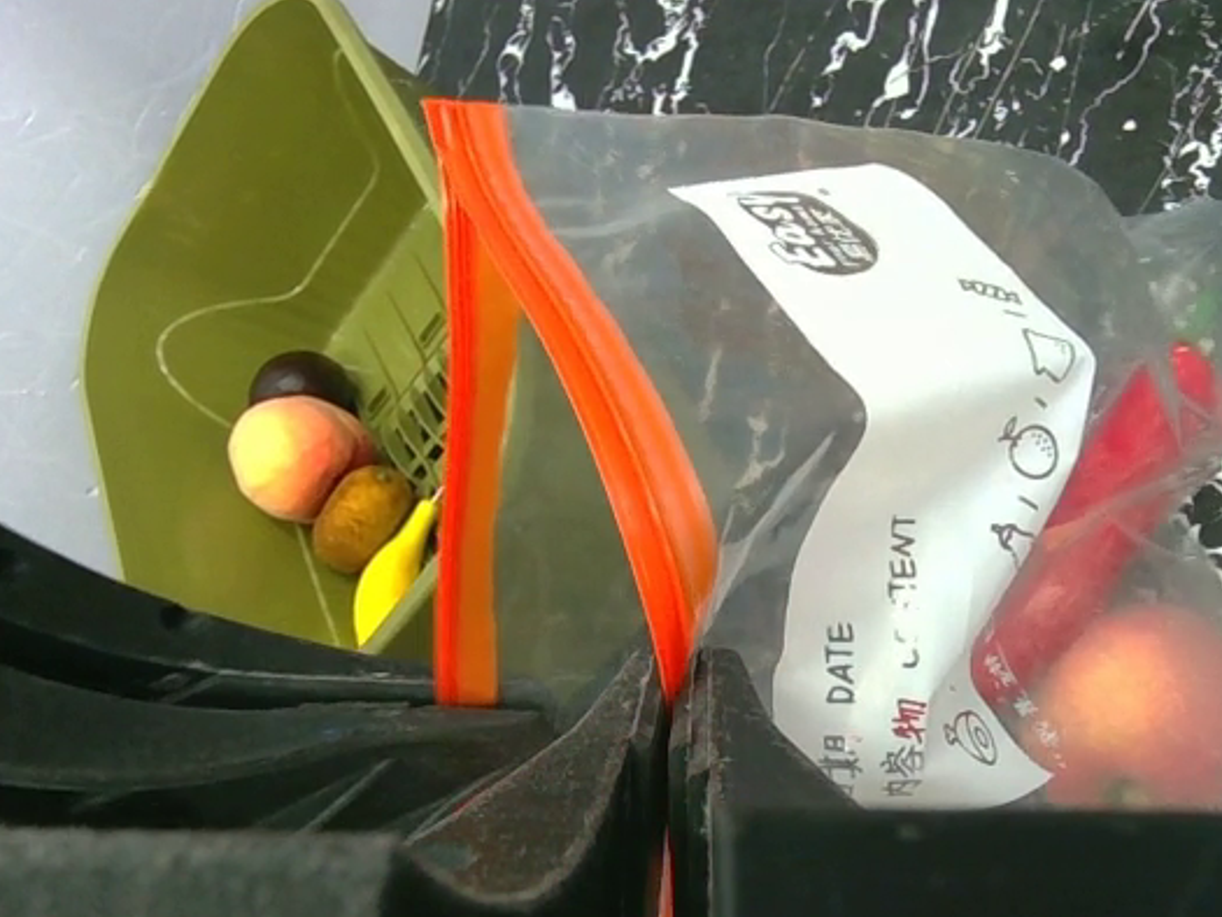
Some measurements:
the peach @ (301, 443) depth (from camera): 57.2 centimetres
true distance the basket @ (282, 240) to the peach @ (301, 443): 15.3 centimetres
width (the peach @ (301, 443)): 7.2 centimetres
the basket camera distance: 63.3 centimetres
